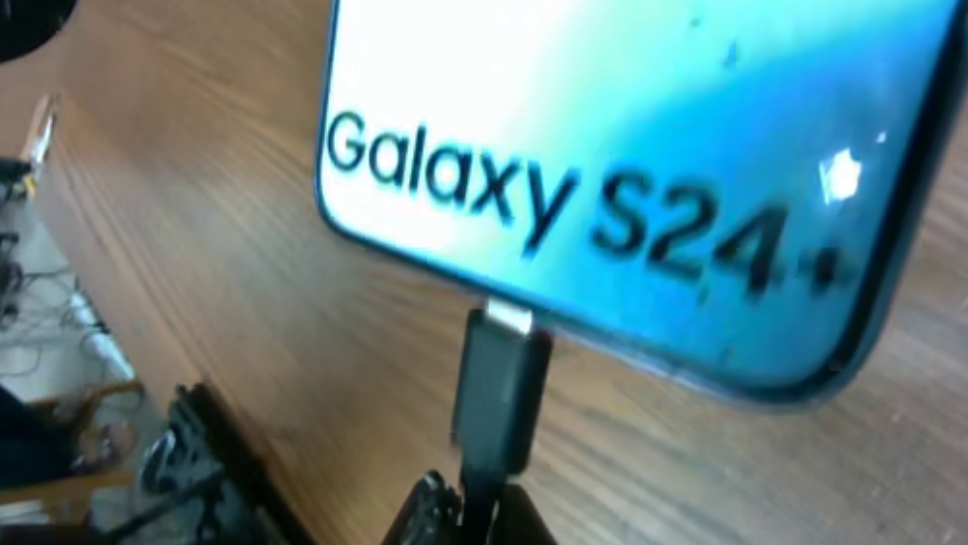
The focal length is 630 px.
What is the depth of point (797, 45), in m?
0.052
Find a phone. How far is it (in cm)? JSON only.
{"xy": [636, 118], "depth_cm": 6.0}
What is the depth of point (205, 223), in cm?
47.7
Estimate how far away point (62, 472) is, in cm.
178.3
